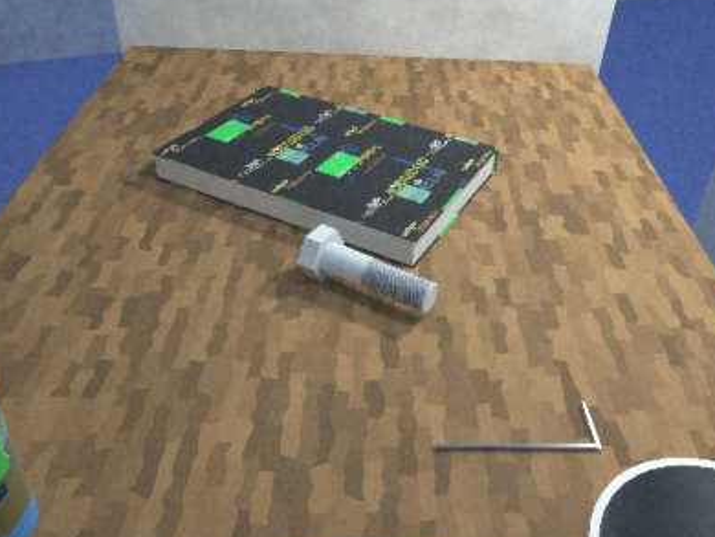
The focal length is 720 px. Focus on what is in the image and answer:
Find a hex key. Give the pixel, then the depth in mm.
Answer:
(534, 446), 366 mm

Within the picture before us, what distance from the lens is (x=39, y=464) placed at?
35.2 cm

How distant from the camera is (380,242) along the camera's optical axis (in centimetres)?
49.0

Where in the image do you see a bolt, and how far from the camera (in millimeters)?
(362, 270), 447 millimeters

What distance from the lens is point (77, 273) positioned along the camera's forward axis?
1.545ft

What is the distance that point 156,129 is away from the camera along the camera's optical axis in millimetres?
638

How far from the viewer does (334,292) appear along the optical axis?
0.464 meters

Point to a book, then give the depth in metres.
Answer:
(332,171), 0.543 metres

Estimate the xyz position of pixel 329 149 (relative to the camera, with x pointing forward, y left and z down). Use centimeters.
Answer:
(57.0, 2.3, -9.6)

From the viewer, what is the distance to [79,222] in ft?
1.700

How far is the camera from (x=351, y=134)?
23.30 inches

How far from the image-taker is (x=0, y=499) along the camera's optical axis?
0.296 metres
